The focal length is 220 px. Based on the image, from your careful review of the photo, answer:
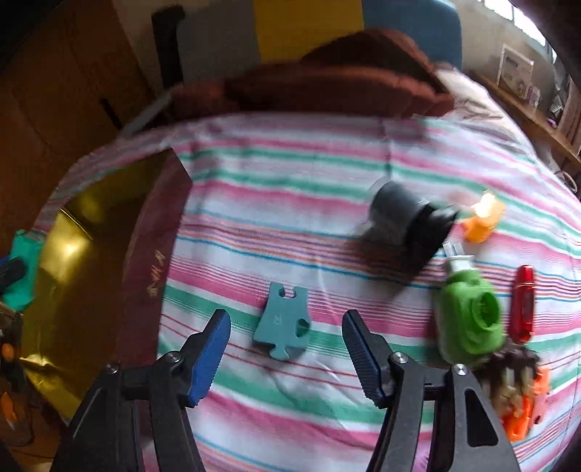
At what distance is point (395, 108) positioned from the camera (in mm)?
231

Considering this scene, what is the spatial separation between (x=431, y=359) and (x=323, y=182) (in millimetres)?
179

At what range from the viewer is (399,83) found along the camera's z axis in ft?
0.662

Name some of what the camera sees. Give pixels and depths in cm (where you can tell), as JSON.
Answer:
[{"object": "brown brush", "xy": [508, 370]}, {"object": "orange clip", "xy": [483, 218]}, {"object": "brown blanket", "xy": [327, 80], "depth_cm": 23.4}, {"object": "green block", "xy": [468, 320], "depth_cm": 9.6}, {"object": "red stick", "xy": [523, 303]}, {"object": "dark cylinder", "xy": [407, 222], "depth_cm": 13.2}]

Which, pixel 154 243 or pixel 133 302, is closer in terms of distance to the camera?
pixel 133 302

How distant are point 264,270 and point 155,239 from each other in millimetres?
94

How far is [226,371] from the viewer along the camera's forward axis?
13.3 cm

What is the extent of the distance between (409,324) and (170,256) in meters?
0.202

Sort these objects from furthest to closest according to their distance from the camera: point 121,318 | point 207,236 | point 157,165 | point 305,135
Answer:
point 305,135, point 157,165, point 207,236, point 121,318

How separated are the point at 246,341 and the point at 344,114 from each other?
306mm

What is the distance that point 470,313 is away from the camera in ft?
0.318

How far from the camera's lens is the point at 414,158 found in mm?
209

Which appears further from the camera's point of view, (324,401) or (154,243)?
(154,243)

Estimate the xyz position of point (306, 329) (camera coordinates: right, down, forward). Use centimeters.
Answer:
(1.3, 4.8, 13.4)

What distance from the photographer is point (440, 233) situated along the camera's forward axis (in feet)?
0.402

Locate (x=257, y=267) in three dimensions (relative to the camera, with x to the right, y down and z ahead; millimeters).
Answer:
(-22, 11, 171)

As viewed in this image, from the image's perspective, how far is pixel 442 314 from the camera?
0.119 meters

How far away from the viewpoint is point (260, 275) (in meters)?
0.167
